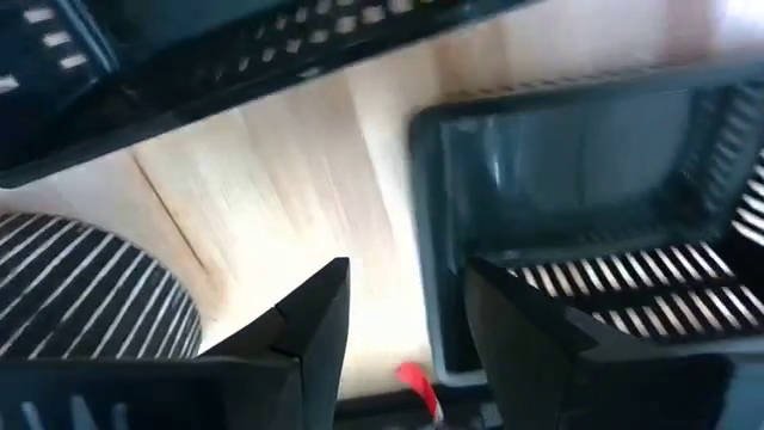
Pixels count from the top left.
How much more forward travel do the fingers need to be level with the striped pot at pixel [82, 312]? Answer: 2.9 cm.
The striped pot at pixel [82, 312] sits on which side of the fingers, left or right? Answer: Left.
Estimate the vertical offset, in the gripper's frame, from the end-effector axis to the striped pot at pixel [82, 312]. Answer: Down 3.2 cm.
